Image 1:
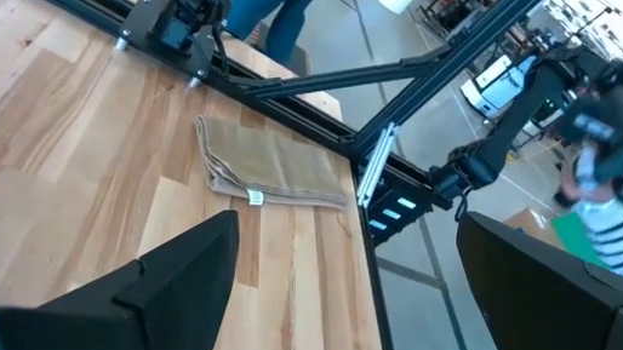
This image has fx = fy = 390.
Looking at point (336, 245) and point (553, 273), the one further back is point (336, 245).
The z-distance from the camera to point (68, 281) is 32.6 centimeters.
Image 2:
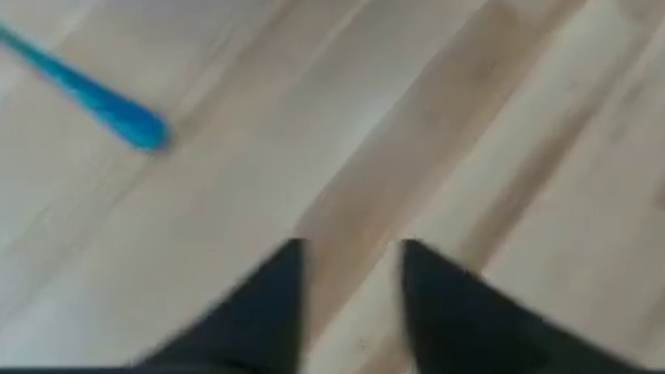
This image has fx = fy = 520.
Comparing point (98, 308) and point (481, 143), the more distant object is point (481, 143).
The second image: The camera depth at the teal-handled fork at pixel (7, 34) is 22.4 centimeters.
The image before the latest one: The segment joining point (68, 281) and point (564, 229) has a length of 371.0 centimeters.
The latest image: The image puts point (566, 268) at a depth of 27.6 centimeters.
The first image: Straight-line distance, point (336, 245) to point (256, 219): 13.1 centimeters.
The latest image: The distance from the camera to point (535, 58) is 28.8 centimeters.
